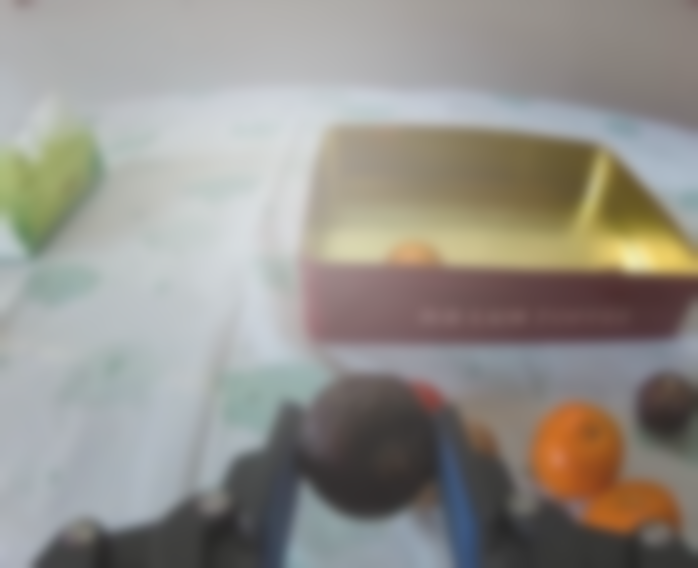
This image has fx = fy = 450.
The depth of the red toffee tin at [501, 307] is 8.5 inches.
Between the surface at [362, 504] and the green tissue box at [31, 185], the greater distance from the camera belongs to the green tissue box at [31, 185].
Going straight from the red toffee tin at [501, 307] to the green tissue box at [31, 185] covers 14.0 inches.
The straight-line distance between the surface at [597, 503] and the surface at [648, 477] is 2.1 inches.
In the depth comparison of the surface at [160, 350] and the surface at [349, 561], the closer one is the surface at [349, 561].
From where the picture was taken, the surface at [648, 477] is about 6.5 inches away.
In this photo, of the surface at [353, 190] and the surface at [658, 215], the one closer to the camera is the surface at [658, 215].
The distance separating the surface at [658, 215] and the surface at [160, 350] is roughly 13.0 inches.
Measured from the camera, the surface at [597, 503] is 5.5 inches away.
